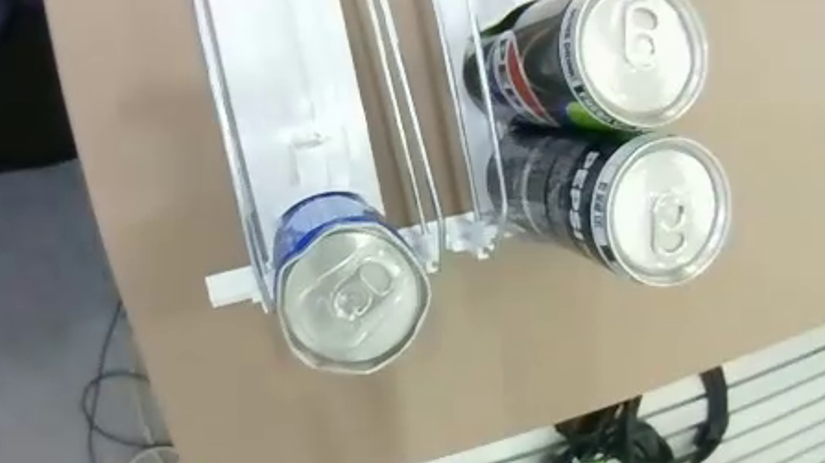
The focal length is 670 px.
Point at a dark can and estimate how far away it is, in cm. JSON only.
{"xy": [608, 54], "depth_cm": 20.5}
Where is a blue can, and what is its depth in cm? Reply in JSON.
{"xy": [349, 281], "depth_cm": 21.8}
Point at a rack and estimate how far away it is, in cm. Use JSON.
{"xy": [279, 65], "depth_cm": 32.2}
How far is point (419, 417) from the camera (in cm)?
39.3
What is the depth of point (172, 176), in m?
0.336
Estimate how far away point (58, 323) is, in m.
1.235
